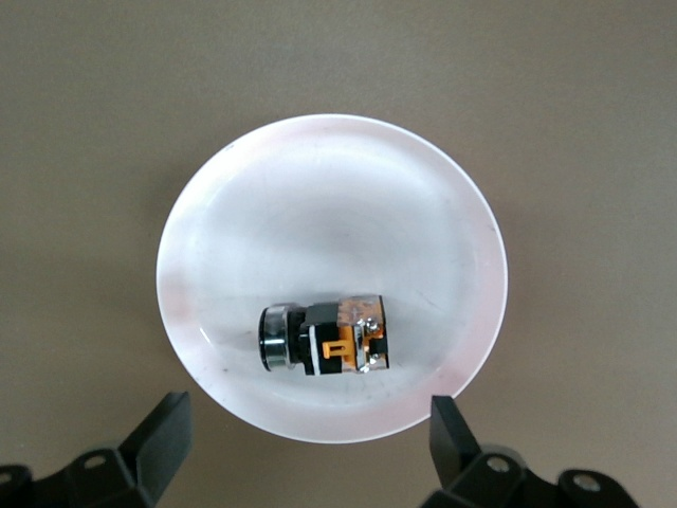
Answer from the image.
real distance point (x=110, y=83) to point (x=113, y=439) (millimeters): 218
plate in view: yep
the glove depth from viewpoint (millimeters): no glove in view
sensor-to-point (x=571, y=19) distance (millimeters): 197
